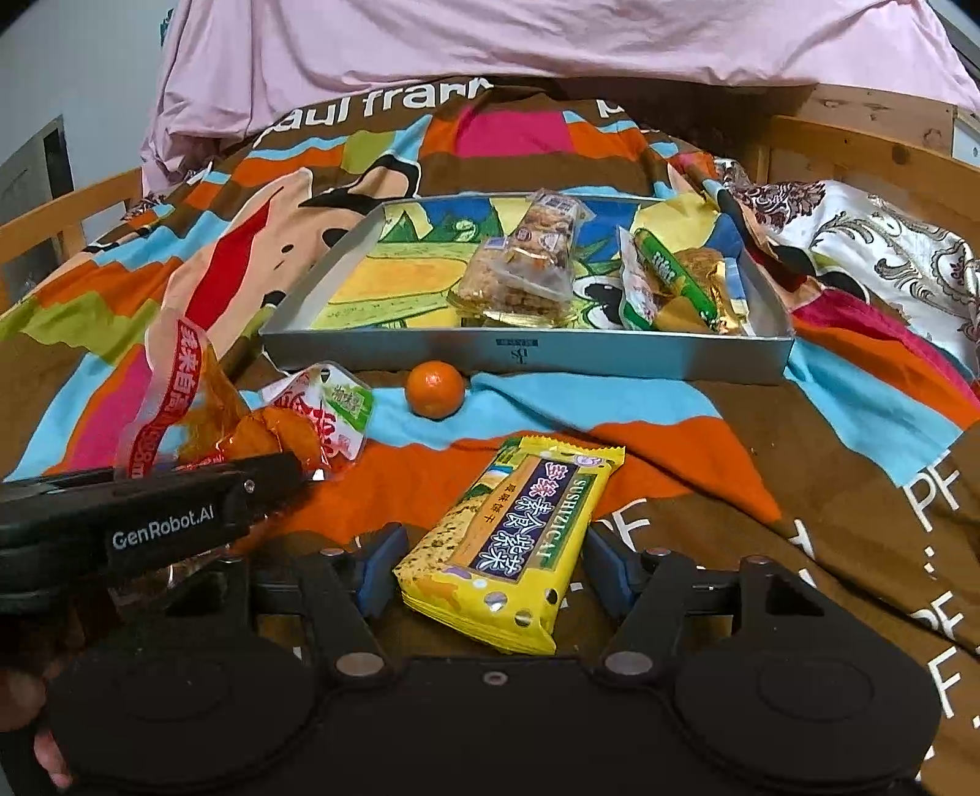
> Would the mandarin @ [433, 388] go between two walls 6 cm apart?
Yep.
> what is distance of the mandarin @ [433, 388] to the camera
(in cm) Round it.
25
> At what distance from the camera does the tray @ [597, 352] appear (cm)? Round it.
25
